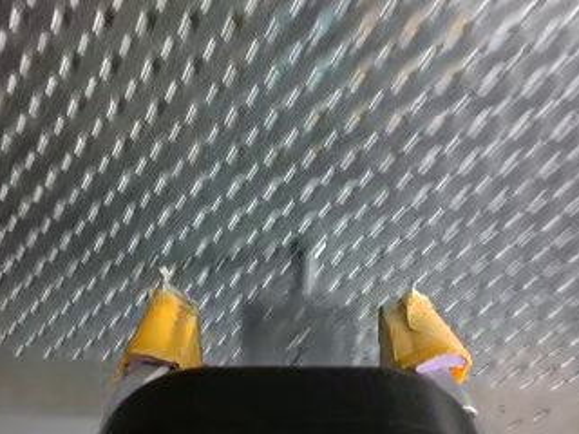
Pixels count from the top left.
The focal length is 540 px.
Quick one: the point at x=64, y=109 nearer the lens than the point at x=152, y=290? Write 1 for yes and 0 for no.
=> 1
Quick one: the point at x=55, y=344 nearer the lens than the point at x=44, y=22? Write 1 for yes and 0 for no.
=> 0
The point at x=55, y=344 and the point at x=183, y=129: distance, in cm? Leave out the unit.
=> 18.8
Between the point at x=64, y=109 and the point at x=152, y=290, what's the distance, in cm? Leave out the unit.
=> 12.0
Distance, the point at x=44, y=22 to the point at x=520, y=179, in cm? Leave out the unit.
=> 24.5
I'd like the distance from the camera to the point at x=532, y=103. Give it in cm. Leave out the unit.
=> 26.2
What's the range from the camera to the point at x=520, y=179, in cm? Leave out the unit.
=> 28.3
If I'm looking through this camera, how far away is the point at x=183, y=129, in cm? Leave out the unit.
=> 28.2
